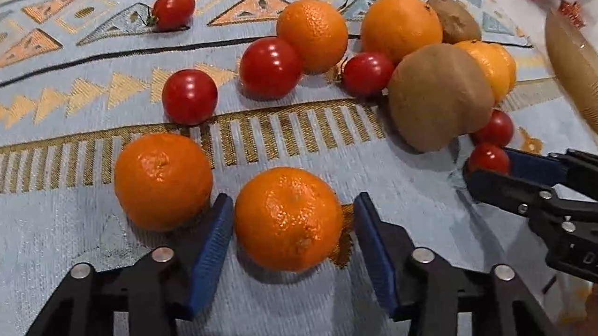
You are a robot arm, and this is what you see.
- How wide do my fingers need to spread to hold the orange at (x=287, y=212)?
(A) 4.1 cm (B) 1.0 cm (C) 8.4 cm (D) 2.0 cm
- A
